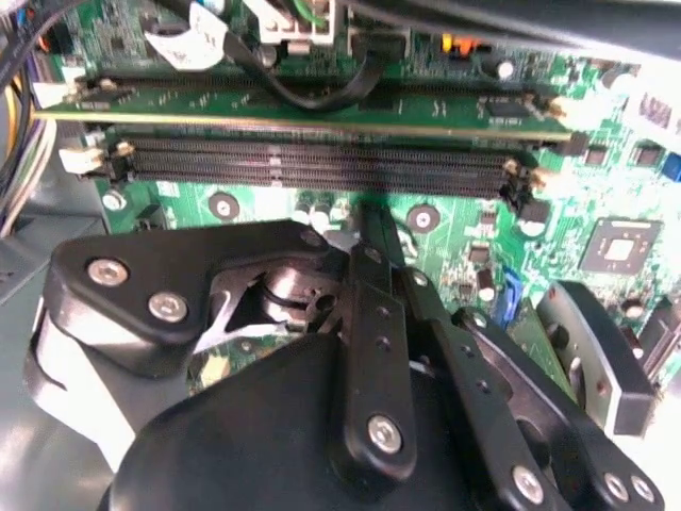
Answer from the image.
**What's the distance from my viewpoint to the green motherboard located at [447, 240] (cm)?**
15.9 cm

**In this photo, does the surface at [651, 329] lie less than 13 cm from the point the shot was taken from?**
no

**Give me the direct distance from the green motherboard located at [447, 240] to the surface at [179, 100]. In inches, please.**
4.0 in

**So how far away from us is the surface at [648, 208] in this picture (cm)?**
14.3 cm

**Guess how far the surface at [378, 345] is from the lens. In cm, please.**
8.3 cm

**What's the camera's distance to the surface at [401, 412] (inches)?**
2.6 in

